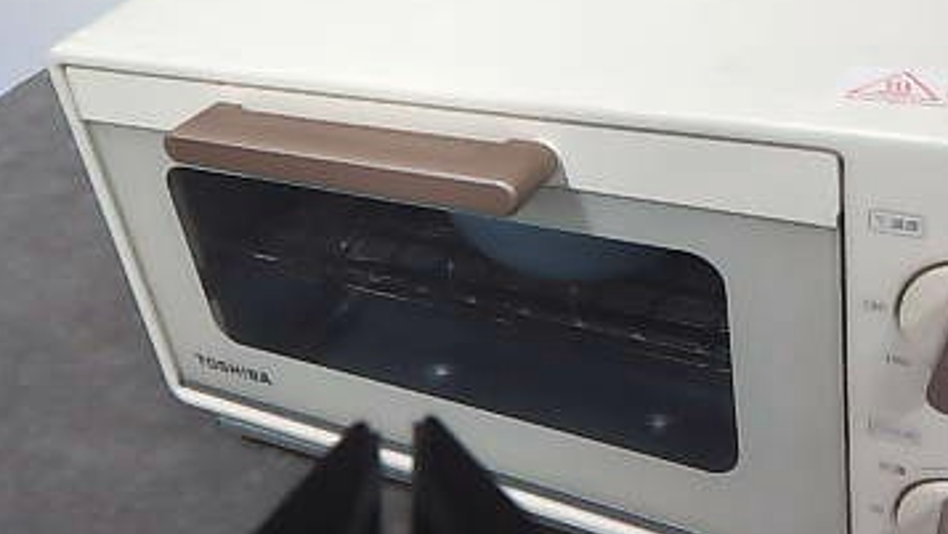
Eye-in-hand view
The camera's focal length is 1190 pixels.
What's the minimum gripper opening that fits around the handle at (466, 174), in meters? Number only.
0.021
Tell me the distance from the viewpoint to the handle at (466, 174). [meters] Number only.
0.342
